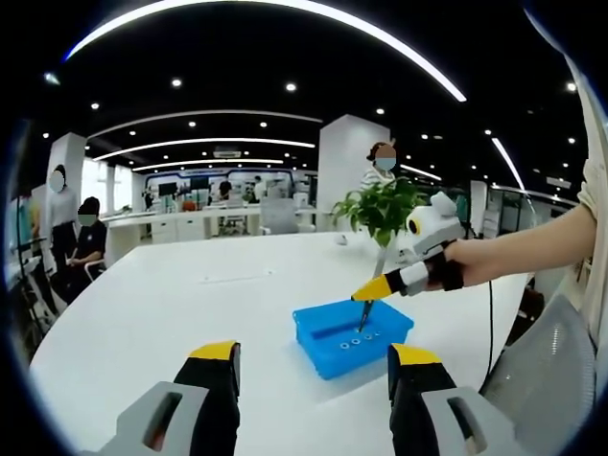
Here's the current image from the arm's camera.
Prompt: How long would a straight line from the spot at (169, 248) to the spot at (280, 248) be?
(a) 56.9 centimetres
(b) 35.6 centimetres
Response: a

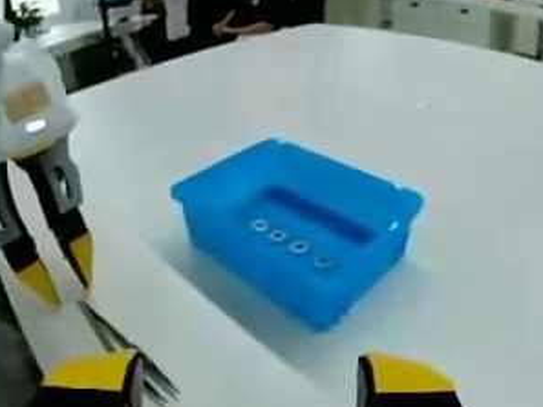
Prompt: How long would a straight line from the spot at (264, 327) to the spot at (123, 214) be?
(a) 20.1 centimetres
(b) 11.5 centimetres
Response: a

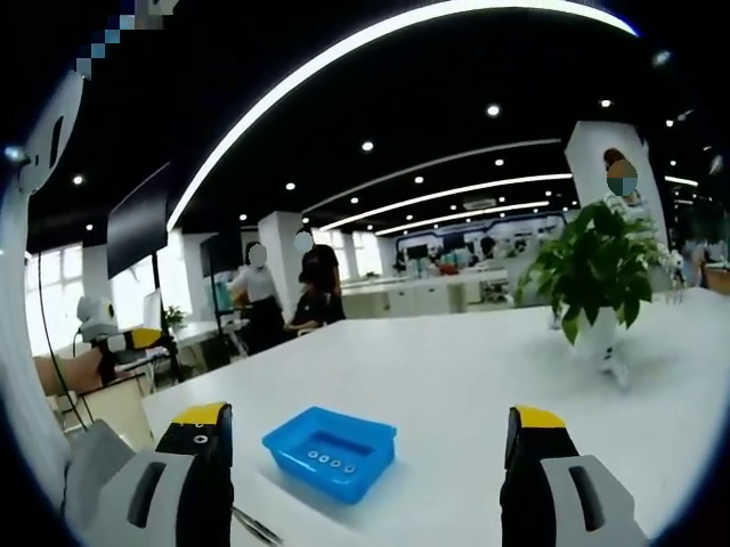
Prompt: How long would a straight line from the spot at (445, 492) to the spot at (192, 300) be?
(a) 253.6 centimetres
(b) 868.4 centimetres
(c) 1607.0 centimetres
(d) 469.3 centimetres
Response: d

